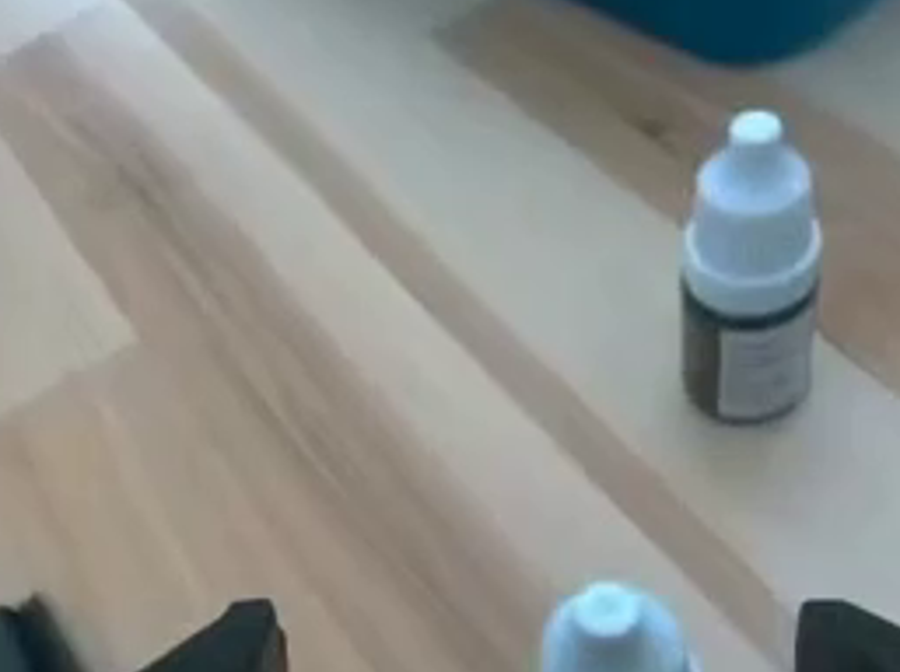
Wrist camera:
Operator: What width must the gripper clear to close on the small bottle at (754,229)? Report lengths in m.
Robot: 0.017 m.
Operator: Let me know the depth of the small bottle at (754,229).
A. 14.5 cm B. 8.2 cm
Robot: A
